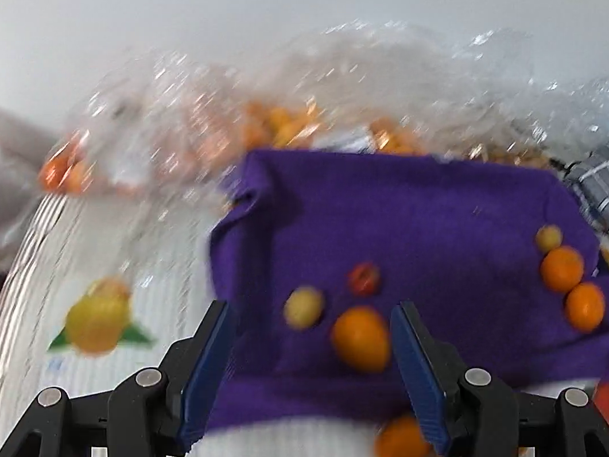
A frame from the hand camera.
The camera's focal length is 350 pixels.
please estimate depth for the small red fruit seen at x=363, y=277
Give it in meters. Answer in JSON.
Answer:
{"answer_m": 0.238}
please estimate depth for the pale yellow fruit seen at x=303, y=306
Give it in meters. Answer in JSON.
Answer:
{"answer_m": 0.216}
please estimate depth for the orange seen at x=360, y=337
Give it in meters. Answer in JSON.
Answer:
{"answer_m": 0.196}
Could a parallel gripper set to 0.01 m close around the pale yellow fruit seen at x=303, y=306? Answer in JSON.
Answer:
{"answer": false}
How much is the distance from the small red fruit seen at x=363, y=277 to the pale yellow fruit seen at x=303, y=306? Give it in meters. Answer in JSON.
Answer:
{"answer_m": 0.048}
